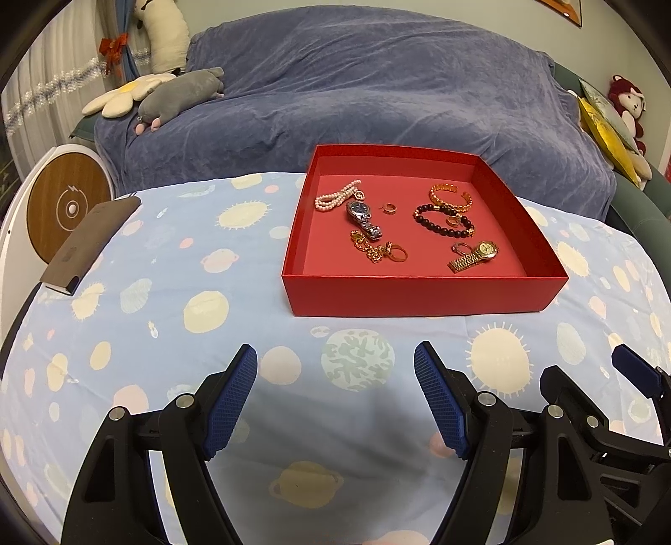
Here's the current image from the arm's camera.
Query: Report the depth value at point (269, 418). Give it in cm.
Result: 15.3 cm.
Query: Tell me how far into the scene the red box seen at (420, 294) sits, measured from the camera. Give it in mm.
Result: 179 mm.
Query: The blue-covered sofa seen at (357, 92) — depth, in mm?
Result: 752 mm.
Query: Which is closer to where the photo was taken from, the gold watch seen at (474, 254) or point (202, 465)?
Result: Point (202, 465).
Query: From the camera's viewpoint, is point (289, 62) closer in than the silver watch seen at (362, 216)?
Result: Nope.
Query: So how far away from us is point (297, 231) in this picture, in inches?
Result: 8.5 in.
